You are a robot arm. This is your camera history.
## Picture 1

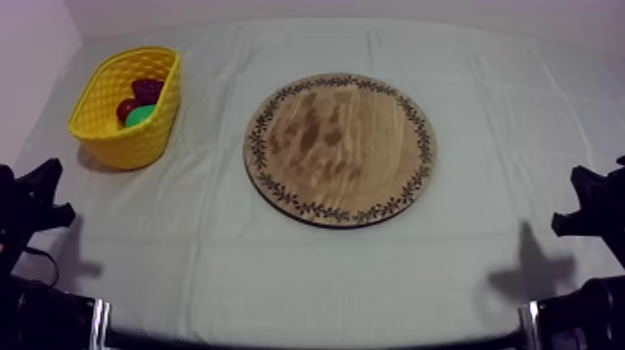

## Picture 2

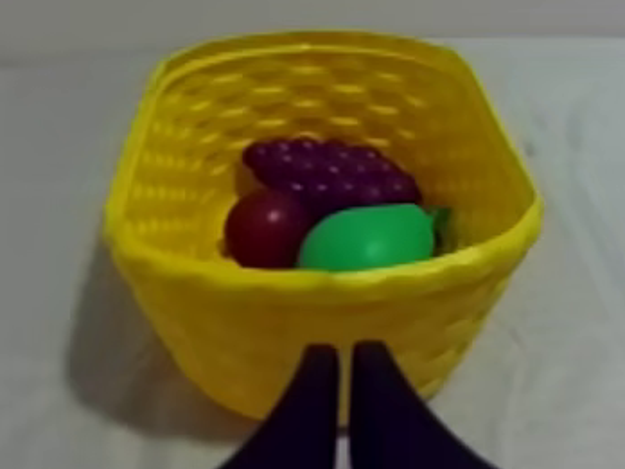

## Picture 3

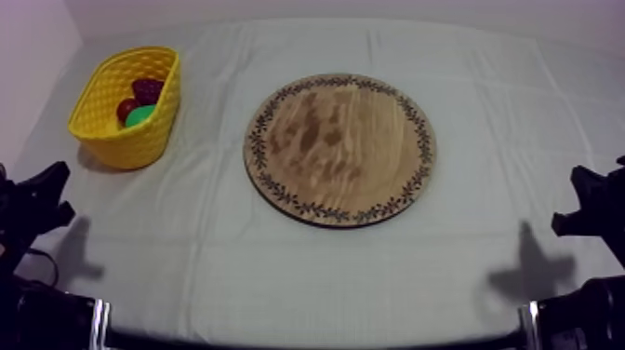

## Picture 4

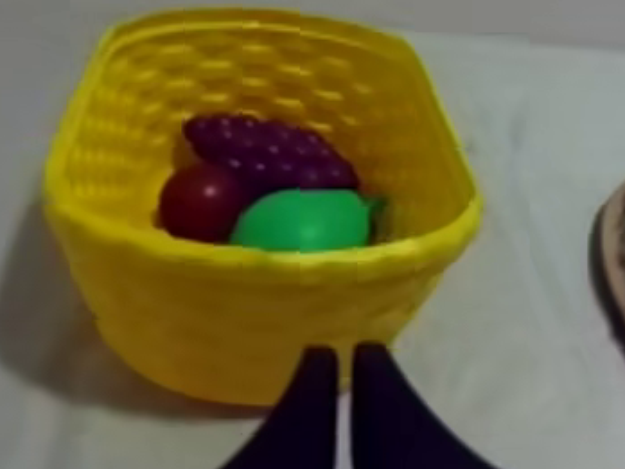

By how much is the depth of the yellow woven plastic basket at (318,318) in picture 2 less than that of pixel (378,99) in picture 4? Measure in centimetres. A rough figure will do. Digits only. 16
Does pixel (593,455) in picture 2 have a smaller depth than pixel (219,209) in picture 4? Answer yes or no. yes
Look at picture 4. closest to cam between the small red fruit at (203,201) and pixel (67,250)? pixel (67,250)
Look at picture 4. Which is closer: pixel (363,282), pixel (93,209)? pixel (363,282)
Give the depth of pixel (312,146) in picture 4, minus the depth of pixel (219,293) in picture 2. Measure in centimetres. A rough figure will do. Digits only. 16
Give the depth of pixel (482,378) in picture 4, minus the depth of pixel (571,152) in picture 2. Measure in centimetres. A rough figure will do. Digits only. -16
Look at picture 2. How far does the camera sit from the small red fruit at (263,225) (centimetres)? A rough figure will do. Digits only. 38
